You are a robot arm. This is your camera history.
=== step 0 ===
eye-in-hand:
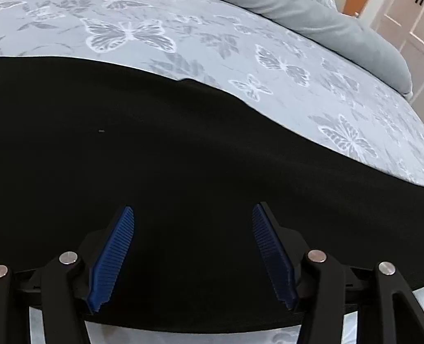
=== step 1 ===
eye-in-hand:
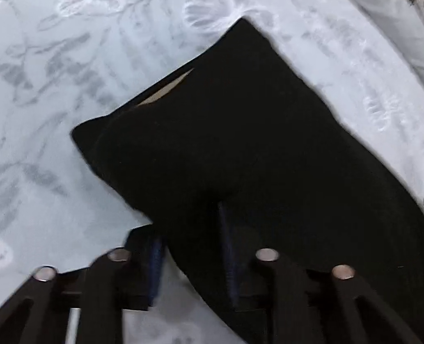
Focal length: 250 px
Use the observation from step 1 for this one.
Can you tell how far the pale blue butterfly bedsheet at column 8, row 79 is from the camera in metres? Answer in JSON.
{"answer_m": 0.118}
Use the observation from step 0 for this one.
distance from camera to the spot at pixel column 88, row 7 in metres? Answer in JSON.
{"answer_m": 0.352}
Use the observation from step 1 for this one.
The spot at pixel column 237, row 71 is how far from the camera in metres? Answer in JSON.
{"answer_m": 0.159}
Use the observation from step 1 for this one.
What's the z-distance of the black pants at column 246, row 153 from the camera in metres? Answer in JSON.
{"answer_m": 0.148}
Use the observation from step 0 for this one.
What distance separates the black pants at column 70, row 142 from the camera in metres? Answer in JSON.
{"answer_m": 0.169}
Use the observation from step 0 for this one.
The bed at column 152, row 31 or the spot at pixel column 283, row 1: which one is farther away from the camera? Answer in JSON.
{"answer": "spot at pixel column 283, row 1"}
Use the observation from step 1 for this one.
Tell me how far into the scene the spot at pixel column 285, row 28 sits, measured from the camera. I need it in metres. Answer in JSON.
{"answer_m": 0.265}
